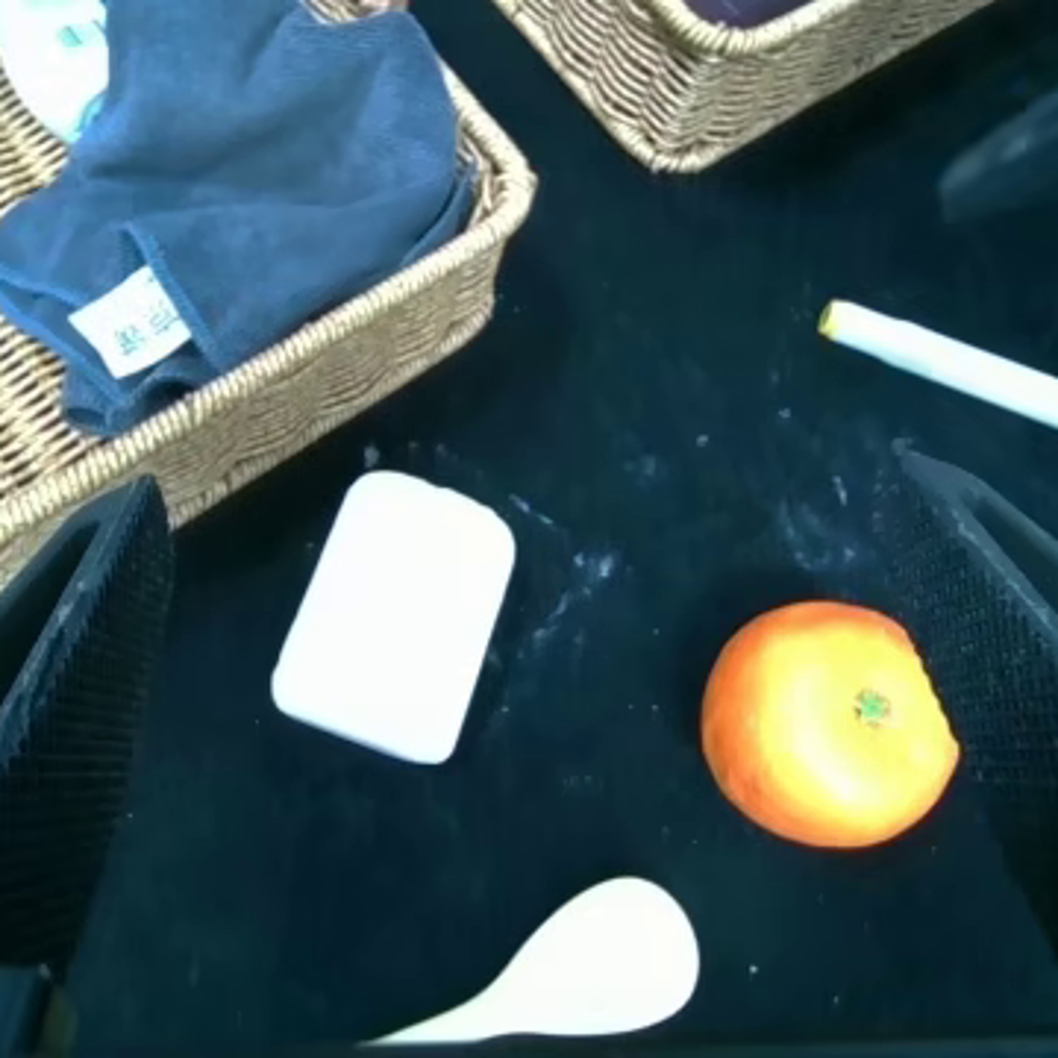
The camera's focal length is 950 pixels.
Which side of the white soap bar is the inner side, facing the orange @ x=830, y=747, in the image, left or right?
Right
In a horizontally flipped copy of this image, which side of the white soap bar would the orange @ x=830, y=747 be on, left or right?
Left
